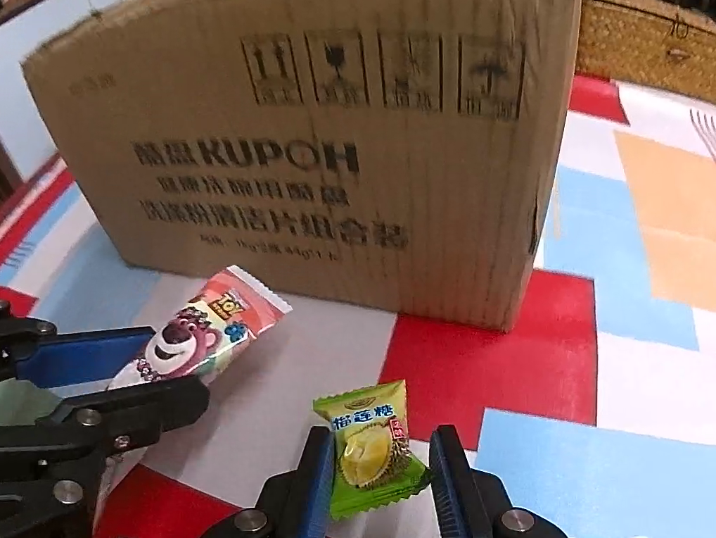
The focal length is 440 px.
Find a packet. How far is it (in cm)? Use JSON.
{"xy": [377, 467], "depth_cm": 11.7}
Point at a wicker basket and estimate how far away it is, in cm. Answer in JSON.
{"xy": [635, 38], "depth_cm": 32.7}
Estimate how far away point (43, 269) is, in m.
0.255
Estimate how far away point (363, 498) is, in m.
0.116
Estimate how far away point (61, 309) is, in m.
0.227
